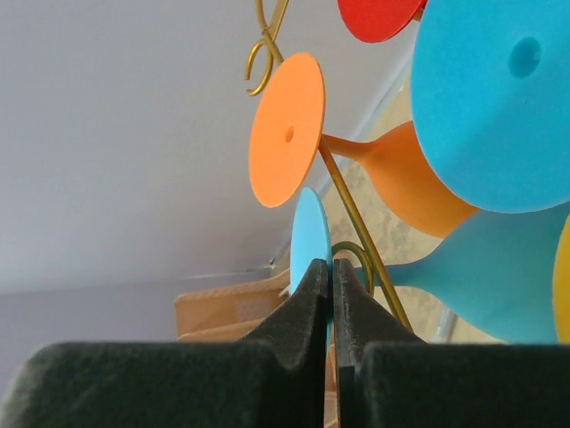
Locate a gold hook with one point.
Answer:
[355, 215]

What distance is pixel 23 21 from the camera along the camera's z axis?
466 millimetres

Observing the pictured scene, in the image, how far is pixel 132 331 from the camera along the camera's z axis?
1039 millimetres

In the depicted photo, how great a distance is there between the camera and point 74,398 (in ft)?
0.11

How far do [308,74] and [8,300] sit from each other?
3.408ft

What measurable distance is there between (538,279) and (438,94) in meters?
0.09

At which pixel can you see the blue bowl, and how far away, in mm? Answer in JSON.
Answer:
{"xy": [500, 274], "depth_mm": 161}

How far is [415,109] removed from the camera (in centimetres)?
12.6

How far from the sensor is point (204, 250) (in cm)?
103.2

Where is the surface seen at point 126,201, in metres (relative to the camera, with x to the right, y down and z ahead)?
(-0.278, -0.021, 0.788)

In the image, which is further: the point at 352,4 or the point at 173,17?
the point at 173,17

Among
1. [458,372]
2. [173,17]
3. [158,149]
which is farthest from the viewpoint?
[158,149]

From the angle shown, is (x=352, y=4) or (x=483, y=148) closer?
(x=483, y=148)

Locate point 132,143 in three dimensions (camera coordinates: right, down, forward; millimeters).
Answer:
(-224, -105, 661)

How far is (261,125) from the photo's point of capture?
236mm

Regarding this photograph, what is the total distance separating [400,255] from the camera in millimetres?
659

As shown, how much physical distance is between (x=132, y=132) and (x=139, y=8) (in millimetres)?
202

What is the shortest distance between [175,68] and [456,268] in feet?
1.61

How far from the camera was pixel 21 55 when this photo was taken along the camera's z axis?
0.50m
